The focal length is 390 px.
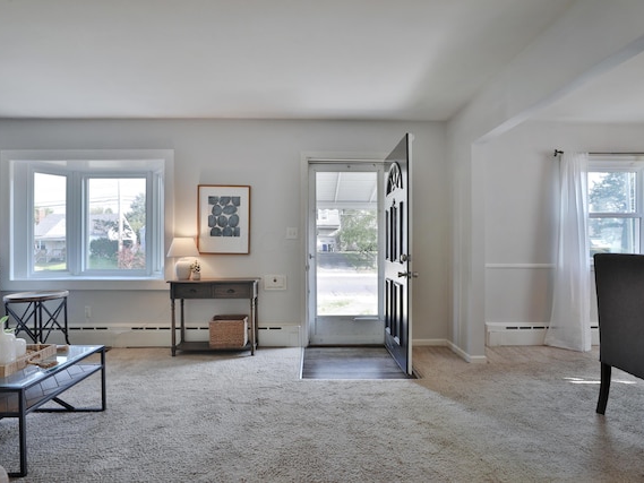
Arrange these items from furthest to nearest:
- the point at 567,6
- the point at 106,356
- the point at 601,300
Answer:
the point at 106,356, the point at 601,300, the point at 567,6

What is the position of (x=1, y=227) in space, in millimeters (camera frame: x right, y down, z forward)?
(-3323, -140, 3919)

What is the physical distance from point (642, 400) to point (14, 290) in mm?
5600

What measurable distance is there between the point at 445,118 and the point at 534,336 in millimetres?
2527

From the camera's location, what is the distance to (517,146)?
4.25 meters

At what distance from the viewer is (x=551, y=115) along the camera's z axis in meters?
3.99

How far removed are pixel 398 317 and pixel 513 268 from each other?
1.62 m

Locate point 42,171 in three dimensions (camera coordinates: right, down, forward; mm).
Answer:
(-3042, -762, 4122)

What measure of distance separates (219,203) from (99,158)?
4.35ft

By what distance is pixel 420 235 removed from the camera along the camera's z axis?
415cm

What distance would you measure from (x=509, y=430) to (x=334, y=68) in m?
2.66

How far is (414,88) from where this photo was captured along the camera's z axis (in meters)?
3.27

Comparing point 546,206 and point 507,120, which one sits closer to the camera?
point 507,120

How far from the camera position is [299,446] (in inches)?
82.9

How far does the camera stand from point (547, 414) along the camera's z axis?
2.53m

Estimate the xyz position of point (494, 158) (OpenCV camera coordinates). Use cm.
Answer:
(186, -89, 425)

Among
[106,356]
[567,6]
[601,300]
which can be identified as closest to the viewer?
[567,6]

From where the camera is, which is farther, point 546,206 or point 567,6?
point 546,206

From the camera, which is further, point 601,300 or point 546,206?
point 546,206

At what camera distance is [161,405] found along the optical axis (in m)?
2.61

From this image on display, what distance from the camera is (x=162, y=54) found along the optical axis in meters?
2.62

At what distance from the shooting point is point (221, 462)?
6.39 feet

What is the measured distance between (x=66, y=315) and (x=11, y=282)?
79 cm
